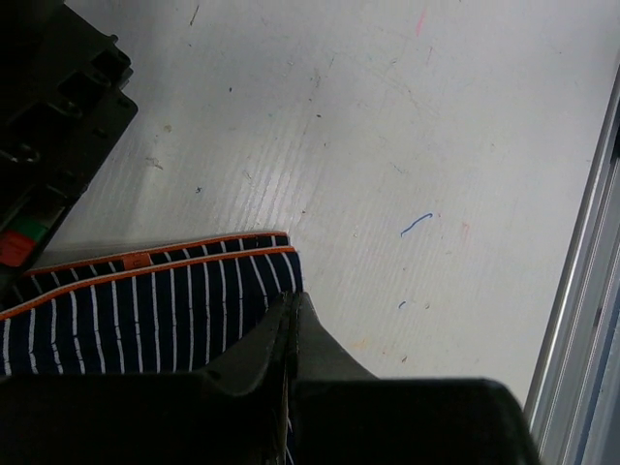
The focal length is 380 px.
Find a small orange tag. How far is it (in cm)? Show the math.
Location: (140, 261)
Edge pixels: (123, 264), (150, 258)
Apparent size = sqrt((150 - 123)^2 + (264 - 258)^2) = 28 px
Physical size ≈ 1.0 cm
Depth = focal length * physical size / apparent size = 380 * 1.0 / 28 = 13.6 cm
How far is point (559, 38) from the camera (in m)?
0.249
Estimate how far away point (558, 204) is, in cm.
25.9
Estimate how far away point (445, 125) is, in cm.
21.2
